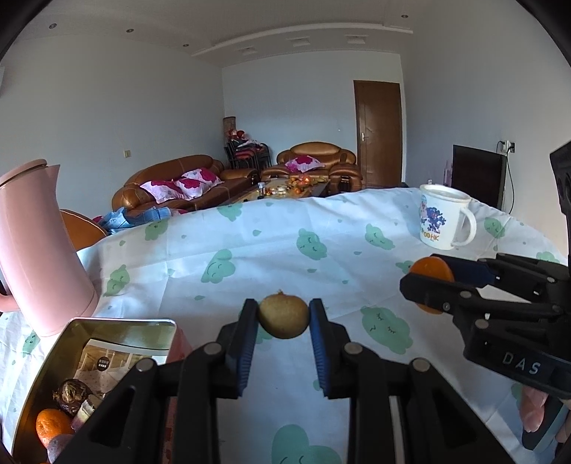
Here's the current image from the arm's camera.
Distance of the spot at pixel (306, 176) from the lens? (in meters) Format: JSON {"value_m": 2.16}
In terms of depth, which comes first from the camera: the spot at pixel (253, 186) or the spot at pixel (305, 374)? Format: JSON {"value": "spot at pixel (305, 374)"}
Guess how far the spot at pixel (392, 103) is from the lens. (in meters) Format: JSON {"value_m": 3.40}
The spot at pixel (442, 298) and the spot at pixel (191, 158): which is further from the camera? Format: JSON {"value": "spot at pixel (191, 158)"}
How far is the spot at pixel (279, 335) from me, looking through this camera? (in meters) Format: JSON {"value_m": 0.10}
